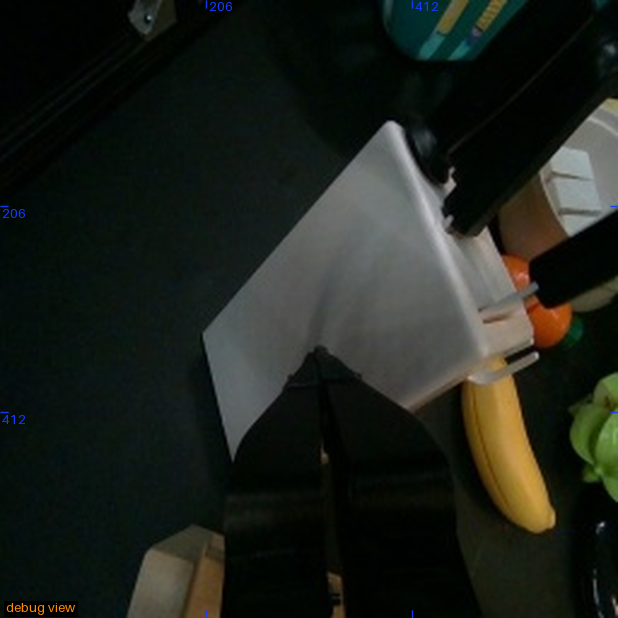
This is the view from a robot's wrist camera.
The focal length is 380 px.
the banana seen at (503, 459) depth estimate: 22.0 cm
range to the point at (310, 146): 26.3 cm
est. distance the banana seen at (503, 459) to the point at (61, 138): 29.5 cm
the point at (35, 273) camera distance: 19.7 cm
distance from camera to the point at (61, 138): 22.0 cm
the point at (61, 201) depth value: 21.1 cm
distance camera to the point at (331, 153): 26.5 cm
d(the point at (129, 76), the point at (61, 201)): 8.0 cm
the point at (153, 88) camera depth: 24.7 cm
